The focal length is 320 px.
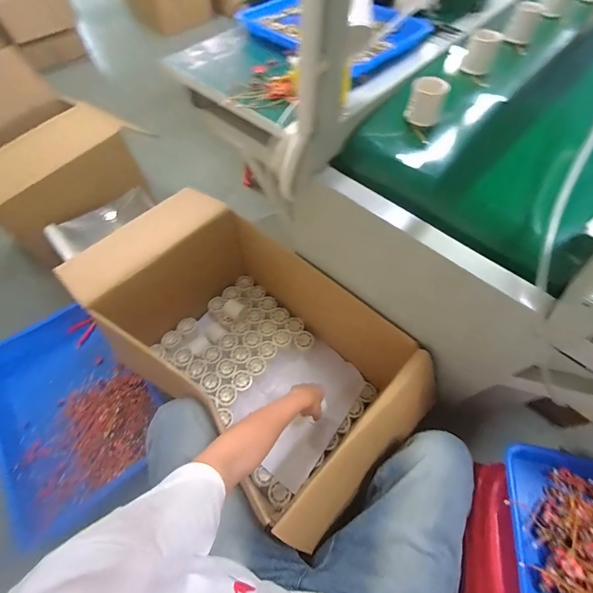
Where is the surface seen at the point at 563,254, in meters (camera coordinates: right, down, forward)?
(0.360, -0.057, 0.432)

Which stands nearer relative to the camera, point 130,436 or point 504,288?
point 504,288

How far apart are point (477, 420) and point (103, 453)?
44.20 inches

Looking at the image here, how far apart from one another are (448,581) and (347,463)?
0.681ft

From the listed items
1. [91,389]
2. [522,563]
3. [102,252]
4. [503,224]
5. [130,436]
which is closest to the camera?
[522,563]

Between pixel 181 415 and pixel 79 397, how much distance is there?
0.66 meters

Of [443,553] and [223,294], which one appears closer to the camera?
[443,553]

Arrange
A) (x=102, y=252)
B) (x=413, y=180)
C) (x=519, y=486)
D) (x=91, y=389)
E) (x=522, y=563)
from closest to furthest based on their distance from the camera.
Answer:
(x=522, y=563), (x=519, y=486), (x=413, y=180), (x=102, y=252), (x=91, y=389)

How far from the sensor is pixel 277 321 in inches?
38.54

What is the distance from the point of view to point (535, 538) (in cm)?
46.5

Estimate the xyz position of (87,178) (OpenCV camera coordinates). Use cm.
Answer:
(-81.3, -46.0, 124.5)

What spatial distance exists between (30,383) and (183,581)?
1100mm

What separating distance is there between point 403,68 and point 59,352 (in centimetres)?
129.7

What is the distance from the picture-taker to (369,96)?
1.861 feet

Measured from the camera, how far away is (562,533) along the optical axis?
1.482 ft

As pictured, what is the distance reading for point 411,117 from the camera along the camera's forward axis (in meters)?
0.54

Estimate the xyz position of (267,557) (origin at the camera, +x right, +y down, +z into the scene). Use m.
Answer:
(-0.050, 0.448, 0.549)

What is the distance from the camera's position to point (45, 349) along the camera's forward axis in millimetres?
1088

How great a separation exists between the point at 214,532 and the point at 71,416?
0.91 m

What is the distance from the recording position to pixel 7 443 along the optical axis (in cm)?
94.1

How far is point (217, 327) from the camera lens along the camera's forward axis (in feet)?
3.20

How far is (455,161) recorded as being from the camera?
646mm
